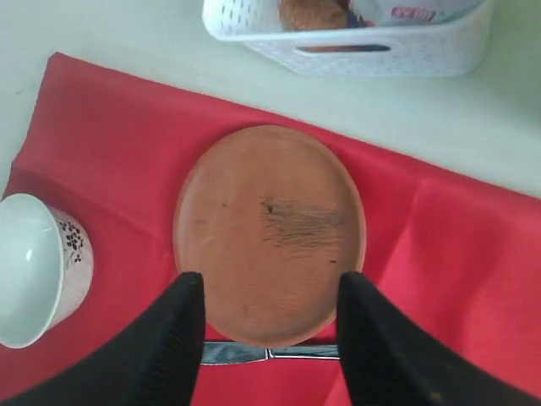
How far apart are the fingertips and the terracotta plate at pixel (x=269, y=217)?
0.170 meters
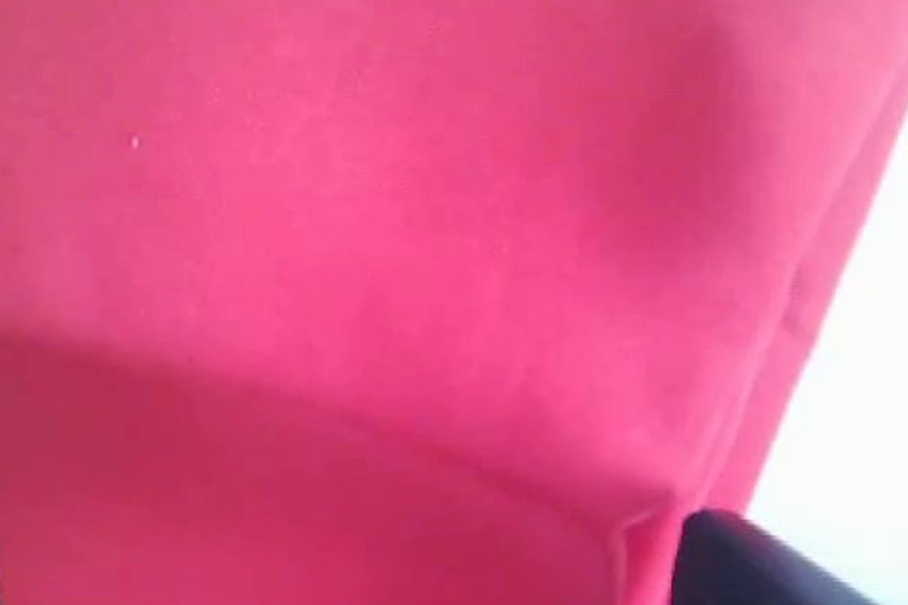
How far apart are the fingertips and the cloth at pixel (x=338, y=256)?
0.044 meters
